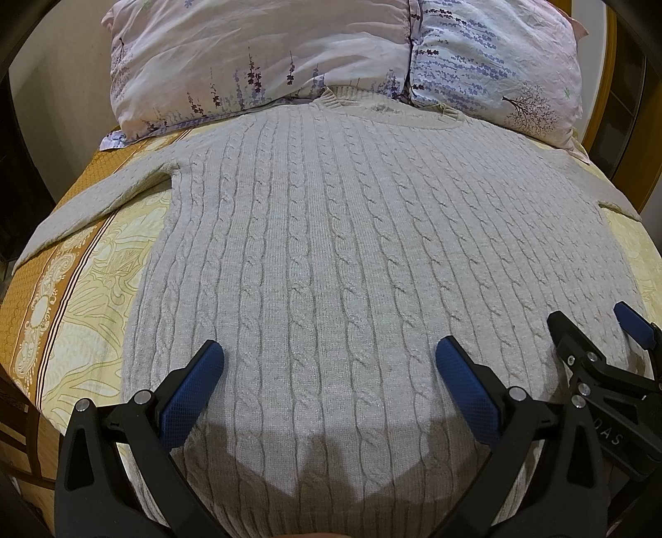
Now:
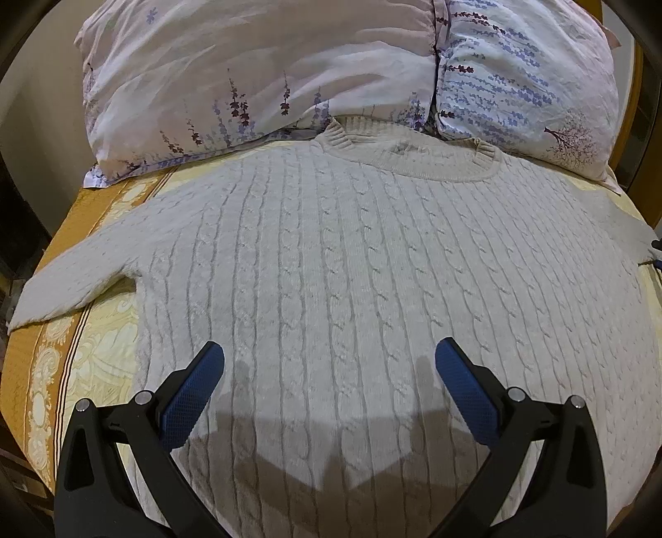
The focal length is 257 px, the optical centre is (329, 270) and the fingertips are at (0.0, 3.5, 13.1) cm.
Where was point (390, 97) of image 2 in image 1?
[372, 72]
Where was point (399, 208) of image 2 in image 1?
[383, 149]
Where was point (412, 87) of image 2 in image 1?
[389, 65]
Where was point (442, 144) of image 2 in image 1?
[414, 109]
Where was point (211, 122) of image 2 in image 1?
[231, 88]
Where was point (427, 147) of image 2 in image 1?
[401, 109]
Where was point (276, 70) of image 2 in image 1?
[285, 50]
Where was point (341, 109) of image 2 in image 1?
[333, 81]
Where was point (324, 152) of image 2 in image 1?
[320, 110]
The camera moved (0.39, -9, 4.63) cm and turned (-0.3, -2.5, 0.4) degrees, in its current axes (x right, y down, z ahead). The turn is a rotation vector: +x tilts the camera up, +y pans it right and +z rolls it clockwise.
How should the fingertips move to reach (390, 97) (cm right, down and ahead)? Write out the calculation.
In image 1: (372, 72)
Lens distortion: too large to triangulate
Estimated depth ~ 21.9 cm
Right of the camera ~ 6.5 cm
Down from the camera ~ -18.2 cm
Offset = (right, down, depth) - fingertips = (6.5, -18.2, 21.9) - (0.0, 3.5, 13.1) = (6.5, -21.7, 8.8) cm
Between the fingers? no
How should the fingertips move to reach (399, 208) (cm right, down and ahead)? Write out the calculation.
In image 1: (383, 149)
Lens distortion: too large to triangulate
Estimated depth ~ 18.3 cm
Right of the camera ~ 5.3 cm
Down from the camera ~ -4.7 cm
Offset = (right, down, depth) - fingertips = (5.3, -4.7, 18.3) - (0.0, 3.5, 13.1) = (5.3, -8.2, 5.2) cm
Between the fingers? no
